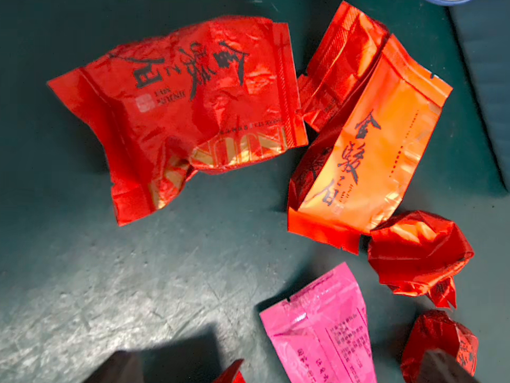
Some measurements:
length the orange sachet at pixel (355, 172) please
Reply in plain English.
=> It measures roughly 9.9 cm.
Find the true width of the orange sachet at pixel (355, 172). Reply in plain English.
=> Roughly 5.4 cm.
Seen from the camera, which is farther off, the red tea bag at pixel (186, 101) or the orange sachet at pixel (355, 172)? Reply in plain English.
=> Probably the orange sachet.
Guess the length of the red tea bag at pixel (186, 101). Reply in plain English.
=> Best guess, 8.3 cm.
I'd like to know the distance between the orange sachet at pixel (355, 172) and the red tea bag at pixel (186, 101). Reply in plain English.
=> ~8.7 cm
